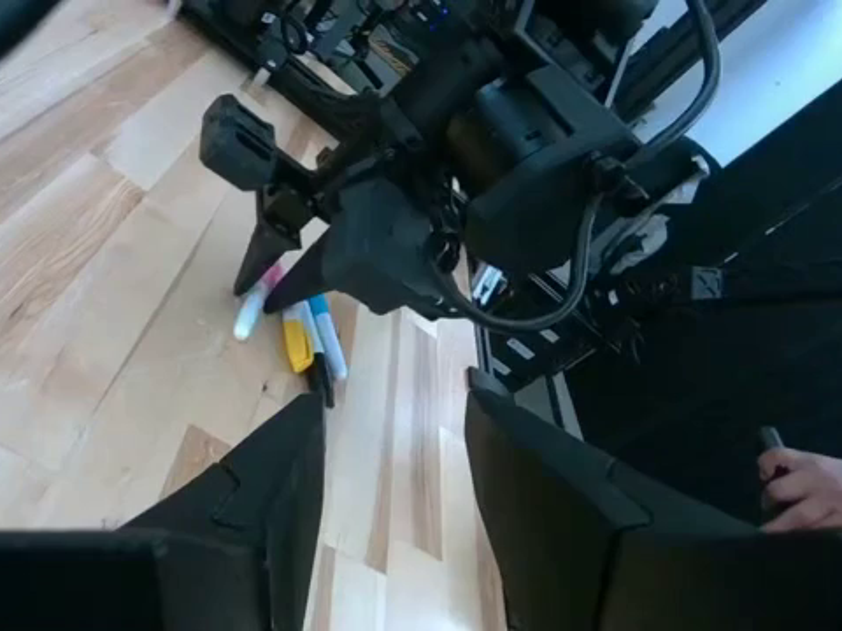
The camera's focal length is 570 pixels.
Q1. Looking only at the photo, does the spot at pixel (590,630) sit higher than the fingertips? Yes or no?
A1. no

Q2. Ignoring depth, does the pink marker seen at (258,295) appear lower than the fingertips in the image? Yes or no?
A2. no

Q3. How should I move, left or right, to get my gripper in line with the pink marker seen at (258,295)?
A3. left

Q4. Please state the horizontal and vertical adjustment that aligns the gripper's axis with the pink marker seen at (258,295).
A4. left: 0.071m, down: 0.058m

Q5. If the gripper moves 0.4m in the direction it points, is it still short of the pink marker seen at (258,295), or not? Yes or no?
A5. no

